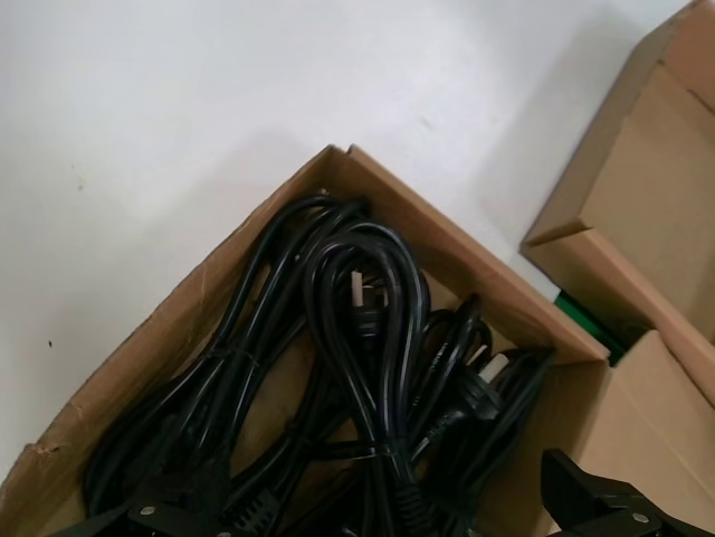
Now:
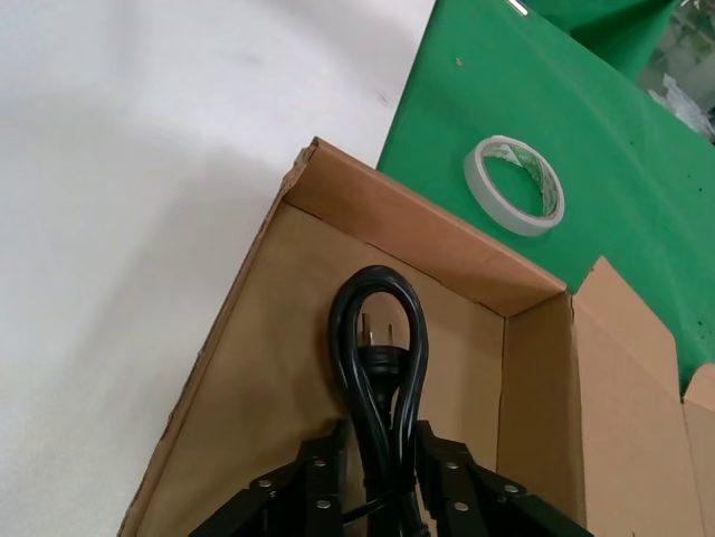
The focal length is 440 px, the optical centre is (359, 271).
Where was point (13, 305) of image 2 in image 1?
[509, 62]
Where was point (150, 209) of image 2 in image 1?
[568, 30]
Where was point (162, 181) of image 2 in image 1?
[574, 16]
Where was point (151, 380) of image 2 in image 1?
[565, 122]
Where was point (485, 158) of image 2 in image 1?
out of view
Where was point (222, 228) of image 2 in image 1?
[604, 53]
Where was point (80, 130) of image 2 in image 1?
out of view
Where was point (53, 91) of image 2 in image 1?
out of view
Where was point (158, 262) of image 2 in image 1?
[570, 62]
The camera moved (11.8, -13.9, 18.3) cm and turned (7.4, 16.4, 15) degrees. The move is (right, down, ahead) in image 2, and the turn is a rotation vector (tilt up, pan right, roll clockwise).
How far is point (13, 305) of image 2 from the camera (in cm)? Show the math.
In image 1: (509, 62)
Lens distortion: small
Without the rotation = (509, 62) rotated by (-7.4, -16.4, -15) degrees = (329, 121)
Disparity in x = 329 - 13 = 316 px
Pixels from centre = 329 - 359 = -30 px
Depth = (focal length · move right - pixels from centre · move ahead) / disparity = (440 · 11.8 - (-30) · 18.3) / 316 = (5192 - (-549)) / 316 = 5741 / 316 = 18.2 cm
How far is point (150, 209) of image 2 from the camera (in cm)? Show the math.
In image 1: (568, 30)
Lens distortion: small
Without the rotation = (568, 30) rotated by (-7.4, -16.4, -15) degrees = (370, 88)
Disparity in x = 370 - 150 = 220 px
Pixels from centre = 370 - 359 = 11 px
Depth = (focal length · move right - pixels from centre · move ahead) / disparity = (440 · 11.8 - 11 · 18.3) / 220 = (5192 - 201.3) / 220 = 4990.7 / 220 = 22.7 cm
